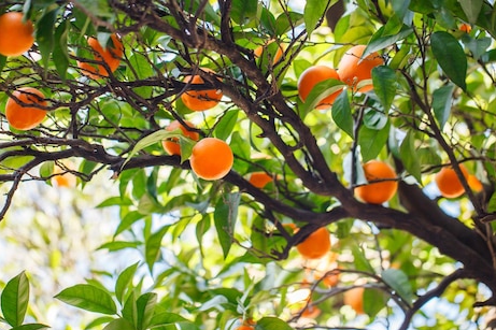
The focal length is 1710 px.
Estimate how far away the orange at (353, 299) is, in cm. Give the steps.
Edge pixels: (358, 287), (358, 314)
Actual size ≈ 5.5 cm
Apparent size = 314 - 287 = 27 px
Depth = focal length * actual size / apparent size = 1710 * 5.5 / 27 = 348.3 cm
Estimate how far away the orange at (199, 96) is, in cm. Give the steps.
Edge pixels: (202, 68), (202, 111)
Actual size ≈ 6.6 cm
Apparent size = 111 - 68 = 43 px
Depth = focal length * actual size / apparent size = 1710 * 6.6 / 43 = 262.5 cm
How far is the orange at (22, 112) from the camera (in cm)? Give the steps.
Edge pixels: (26, 87), (26, 130)
Actual size ≈ 6.3 cm
Apparent size = 130 - 87 = 43 px
Depth = focal length * actual size / apparent size = 1710 * 6.3 / 43 = 250.5 cm
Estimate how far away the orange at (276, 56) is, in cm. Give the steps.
Edge pixels: (253, 52), (284, 50)
Actual size ≈ 4.9 cm
Apparent size = sqrt((284 - 253)^2 + (52 - 50)^2) = 31 px
Depth = focal length * actual size / apparent size = 1710 * 4.9 / 31 = 270.3 cm
